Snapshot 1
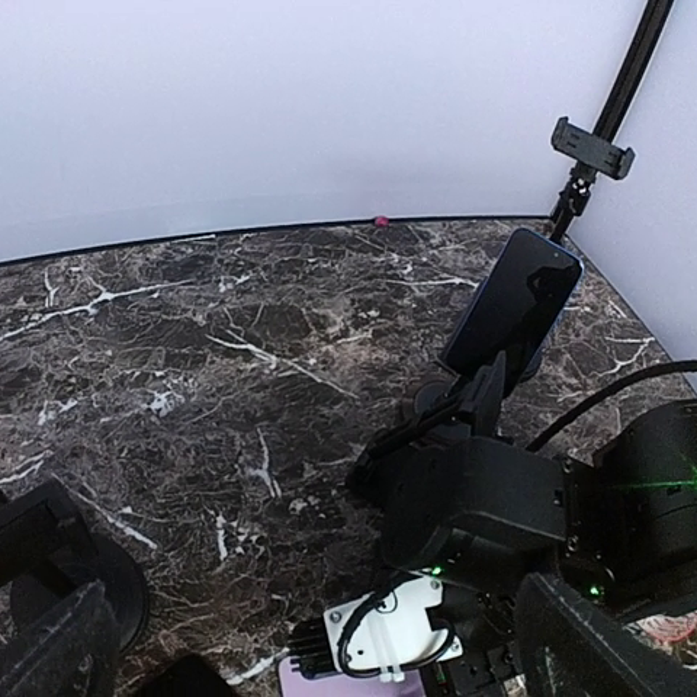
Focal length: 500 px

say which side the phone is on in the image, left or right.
Right.
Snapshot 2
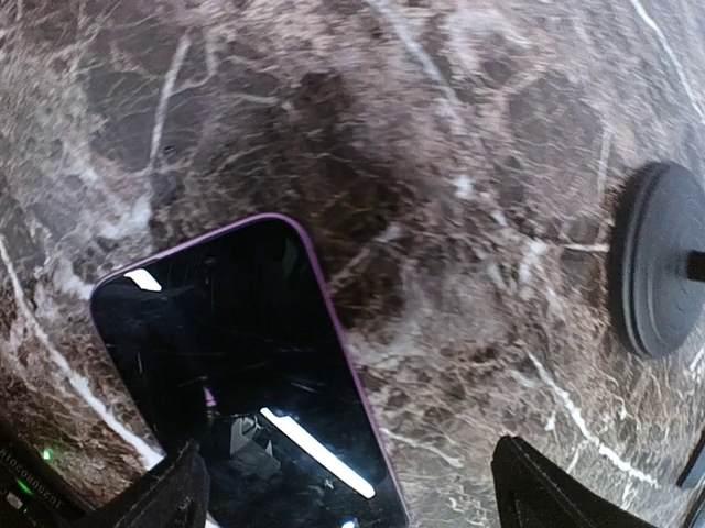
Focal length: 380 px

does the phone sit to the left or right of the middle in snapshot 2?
Left.
